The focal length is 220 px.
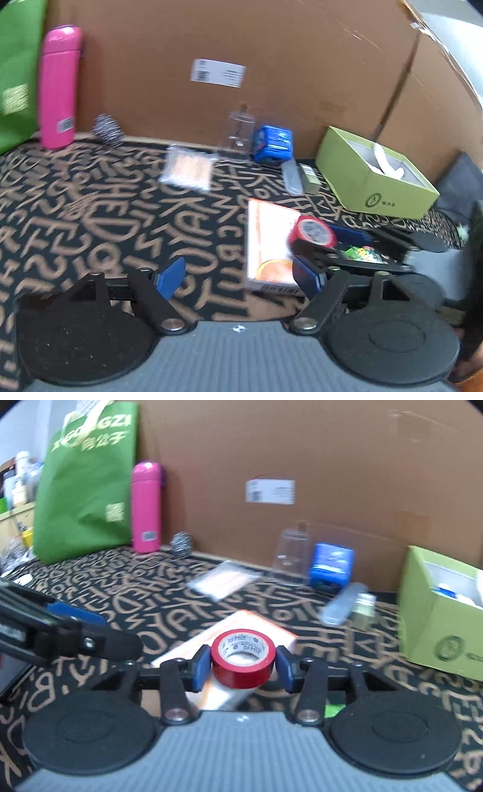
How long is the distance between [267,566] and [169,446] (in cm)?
33.5

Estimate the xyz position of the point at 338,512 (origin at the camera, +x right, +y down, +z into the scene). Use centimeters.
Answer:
(14.9, -12.7, 30.6)

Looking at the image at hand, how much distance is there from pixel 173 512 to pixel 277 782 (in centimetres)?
50.1

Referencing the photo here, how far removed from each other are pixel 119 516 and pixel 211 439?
0.26 m

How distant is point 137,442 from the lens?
414 millimetres

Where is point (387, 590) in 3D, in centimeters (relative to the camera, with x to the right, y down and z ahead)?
(24.2, -0.8, 31.5)

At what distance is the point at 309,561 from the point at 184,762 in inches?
13.61

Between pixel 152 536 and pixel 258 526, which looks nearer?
pixel 258 526

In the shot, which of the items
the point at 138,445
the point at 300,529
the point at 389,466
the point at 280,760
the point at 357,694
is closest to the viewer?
the point at 280,760

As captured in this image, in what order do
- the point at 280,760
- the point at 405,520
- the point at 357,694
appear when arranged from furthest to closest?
the point at 405,520 → the point at 357,694 → the point at 280,760

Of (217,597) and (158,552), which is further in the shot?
(158,552)

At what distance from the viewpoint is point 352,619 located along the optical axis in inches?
10.24

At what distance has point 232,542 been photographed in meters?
0.42

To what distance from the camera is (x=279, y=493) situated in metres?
0.34

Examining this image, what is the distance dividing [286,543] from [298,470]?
123 millimetres

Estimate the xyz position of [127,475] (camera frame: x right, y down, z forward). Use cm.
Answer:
(-26.0, -27.2, 40.8)

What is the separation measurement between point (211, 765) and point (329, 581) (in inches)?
11.48

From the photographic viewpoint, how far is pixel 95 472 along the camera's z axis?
14.85 inches

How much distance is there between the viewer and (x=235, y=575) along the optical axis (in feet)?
1.09

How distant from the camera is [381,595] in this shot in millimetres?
313

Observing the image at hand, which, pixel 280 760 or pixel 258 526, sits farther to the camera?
pixel 258 526

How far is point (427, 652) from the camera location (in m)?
0.17

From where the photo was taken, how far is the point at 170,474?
16.34 inches
